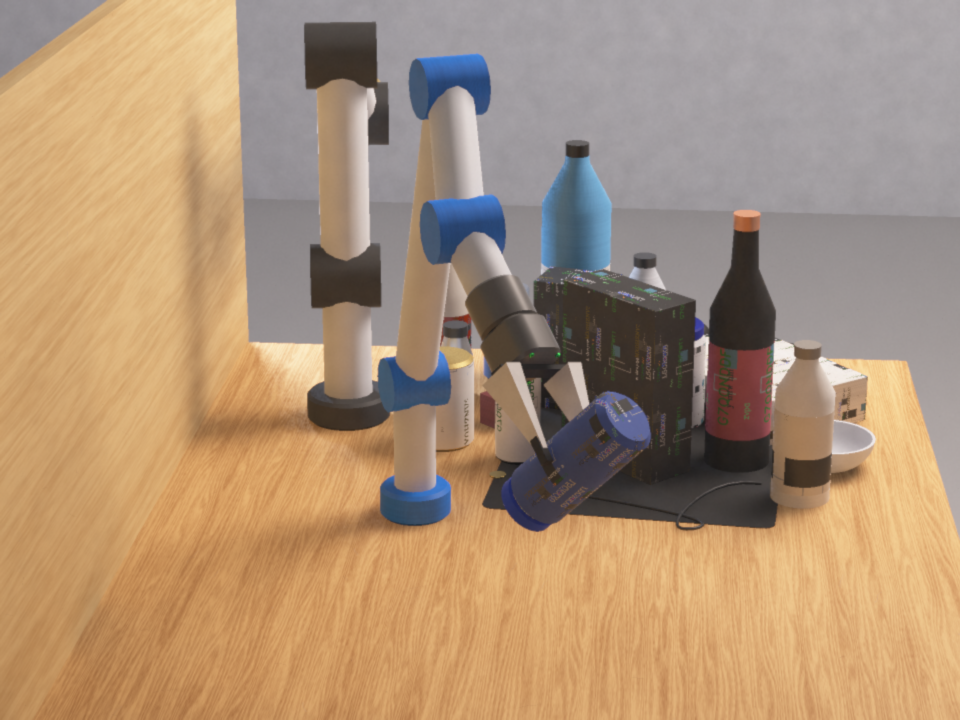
Quick one: the surface at (652,481) nearer the lens than the jar seen at (577,461)?
1) Yes
2) No
2

Quick one: depth of the surface at (362,361)?
1) 262 cm
2) 178 cm
1

Say which is more distant from the camera: the box seen at (636,359) or the surface at (523,314).
1) the surface at (523,314)
2) the box seen at (636,359)
2

Please report the distance between the lens and the bottle seen at (803,431).
1) 237 cm
2) 506 cm
3) 111 cm
4) 52 cm
1

The surface at (39,409) further away than the surface at (463,533)?
1) No
2) Yes
1

Give the 3D distance separating the box seen at (636,359) and the bottle seen at (803,431).
1) 81 cm
2) 33 cm
3) 21 cm
4) 51 cm
3

